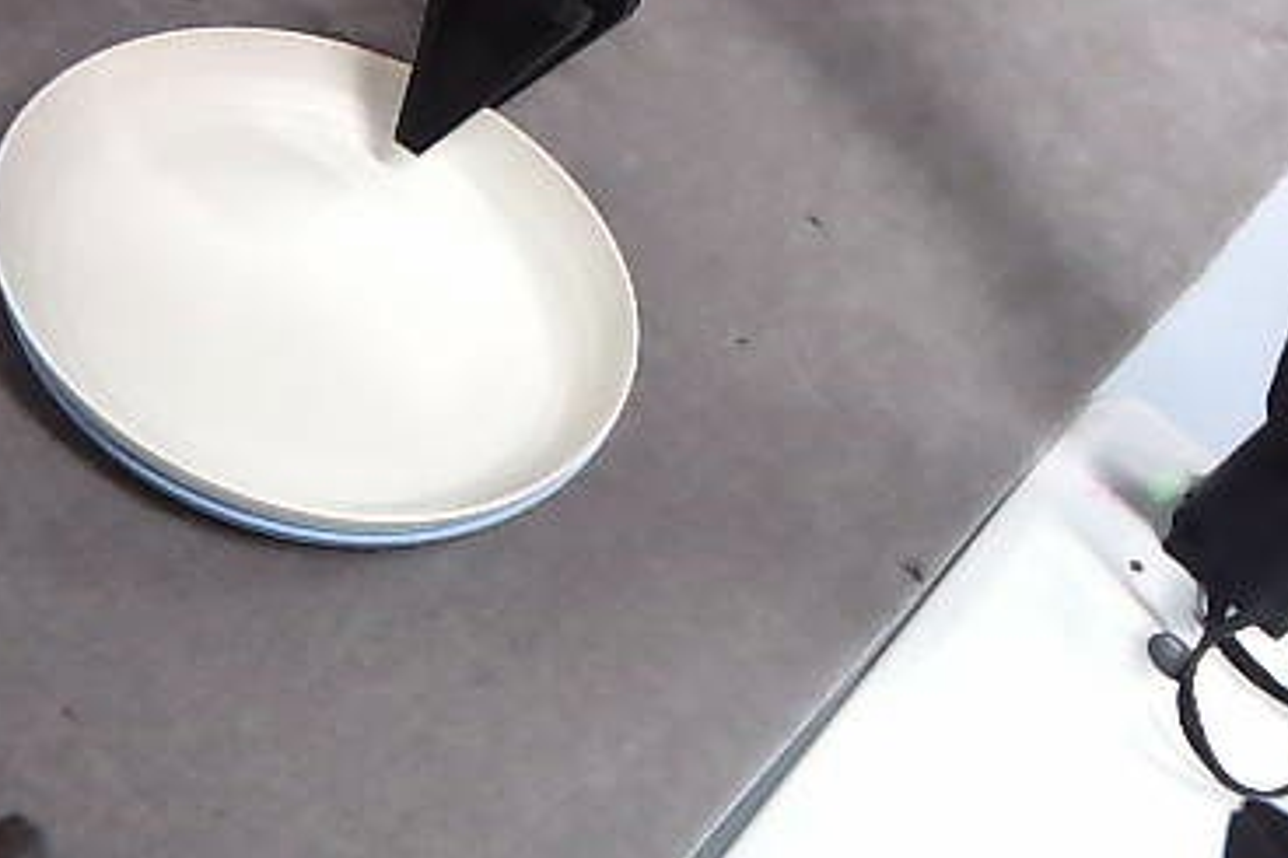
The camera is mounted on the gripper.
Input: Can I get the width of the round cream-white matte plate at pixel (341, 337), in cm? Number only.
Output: 20.4
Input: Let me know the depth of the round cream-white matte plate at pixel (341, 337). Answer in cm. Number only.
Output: 51.8
